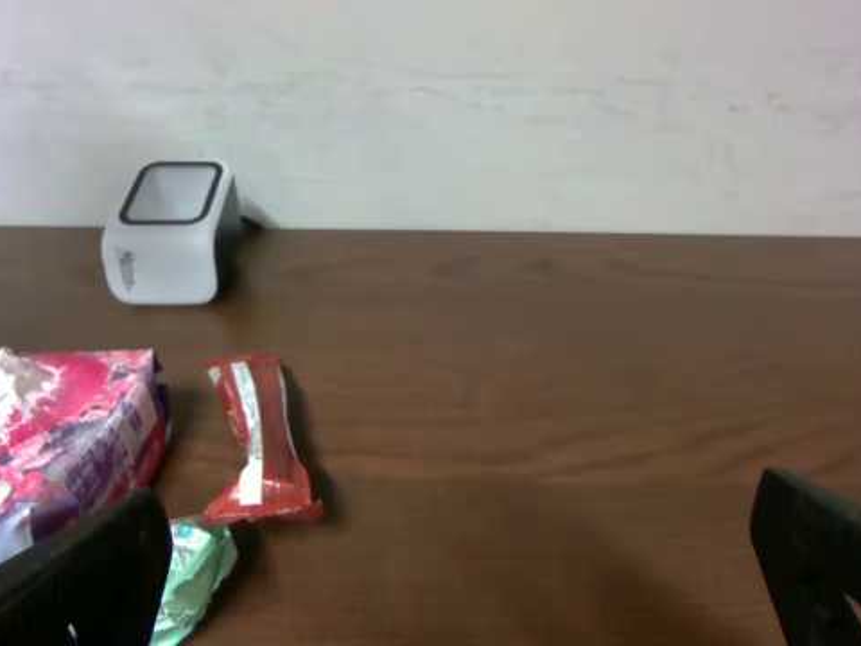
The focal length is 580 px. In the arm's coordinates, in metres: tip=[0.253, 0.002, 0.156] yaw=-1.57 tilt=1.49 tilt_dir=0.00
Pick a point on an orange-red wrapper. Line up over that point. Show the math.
Orange-red wrapper: pixel (269, 492)
Where the gripper would land: below the image
Offset right in the image: about -0.084 m
Offset up in the image: about 0.134 m
Image right, in the arm's axes = (cos(yaw), sin(yaw)) = (cos(-1.57), sin(-1.57)) = (0.001, -1.000)
Image up, in the arm's axes = (-sin(yaw), cos(yaw)) = (1.000, 0.001)
Move = offset right * image right + offset up * image up = -0.084 * (0.001, -1.000) + 0.134 * (1.000, 0.001) = (0.134, 0.084) m
New position = tip + move = (0.253, 0.002) + (0.134, 0.084) = (0.387, 0.086) m
Length of the move = sqrt(0.134^2 + 0.084^2) = 0.158 m
Lined up before moving (within 0.02 m)? 0.158 >= 0.02, so no
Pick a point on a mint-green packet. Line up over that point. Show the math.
Mint-green packet: pixel (203, 558)
Where the gripper would land: below the image
Offset right in the image: about -0.097 m
Offset up in the image: about 0.089 m
Image right, in the arm's axes = (cos(yaw), sin(yaw)) = (cos(-1.57), sin(-1.57)) = (0.001, -1.000)
Image up, in the arm's axes = (-sin(yaw), cos(yaw)) = (1.000, 0.001)
Move = offset right * image right + offset up * image up = -0.097 * (0.001, -1.000) + 0.089 * (1.000, 0.001) = (0.089, 0.097) m
New position = tip + move = (0.253, 0.002) + (0.089, 0.097) = (0.342, 0.099) m
Length of the move = sqrt(0.089^2 + 0.097^2) = 0.132 m
Lined up before moving (within 0.02 m)? 0.132 >= 0.02, so no
